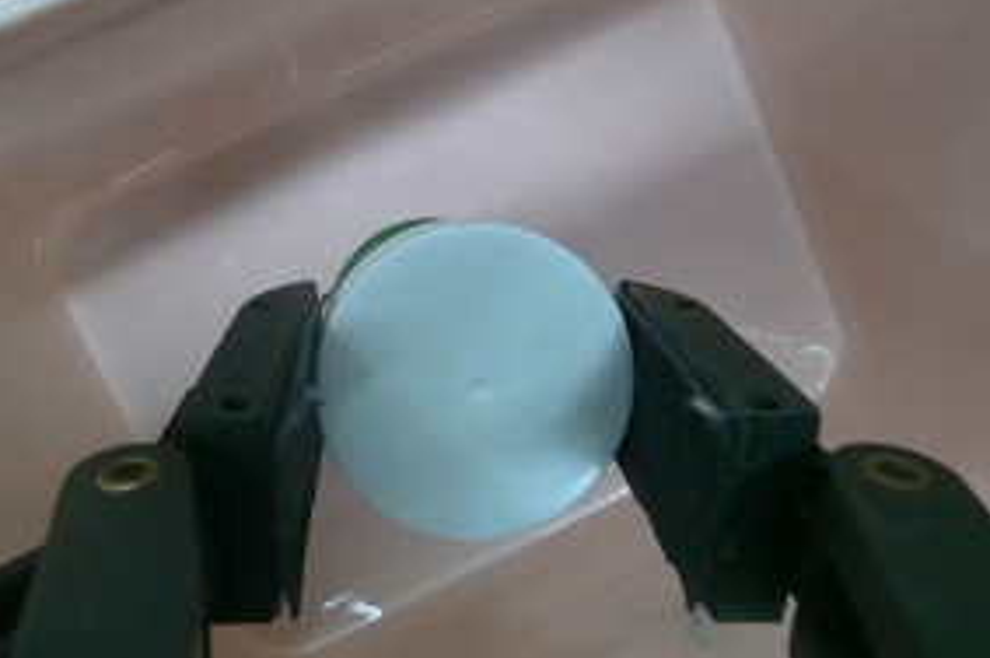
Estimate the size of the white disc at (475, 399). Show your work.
True size ≈ 3.7 cm
Edges: (475, 225), (475, 537)
Size in pixels = 537 - 225 = 312 px
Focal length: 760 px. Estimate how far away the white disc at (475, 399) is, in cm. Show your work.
Distance = focal length * true size / size in pixels = 760 * 3.7 / 312 = 9.0 cm
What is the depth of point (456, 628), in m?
0.232
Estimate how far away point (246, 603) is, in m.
0.076
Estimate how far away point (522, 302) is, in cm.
9.0
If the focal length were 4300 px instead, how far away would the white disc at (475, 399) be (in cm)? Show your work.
Distance = focal length * true size / size in pixels = 4300 * 3.7 / 312 = 51.0 cm
